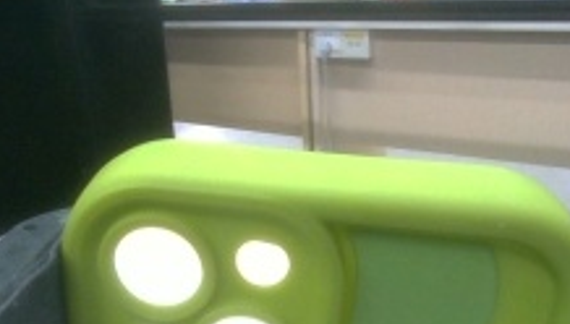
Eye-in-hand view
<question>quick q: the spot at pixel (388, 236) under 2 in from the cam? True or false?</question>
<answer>False.</answer>
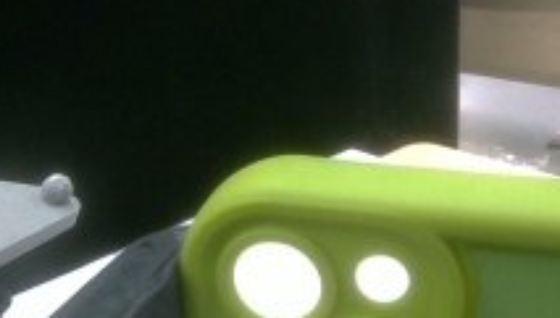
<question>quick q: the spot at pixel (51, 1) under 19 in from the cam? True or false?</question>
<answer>False.</answer>
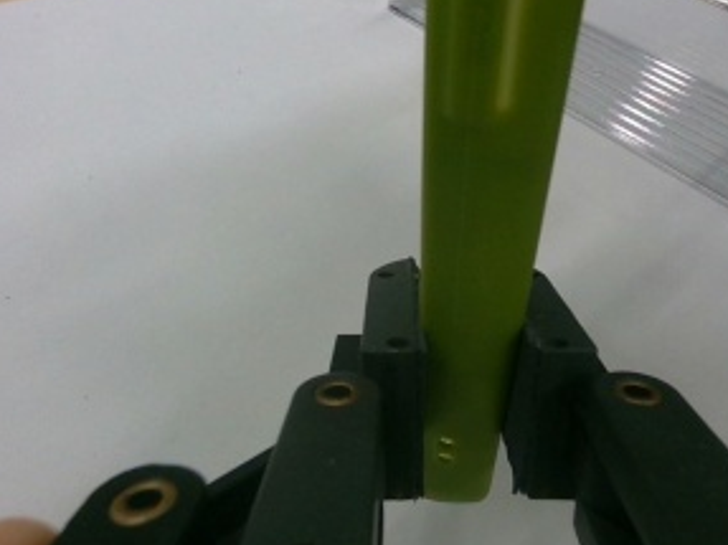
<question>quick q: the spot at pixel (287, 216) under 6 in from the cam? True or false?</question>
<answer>False.</answer>
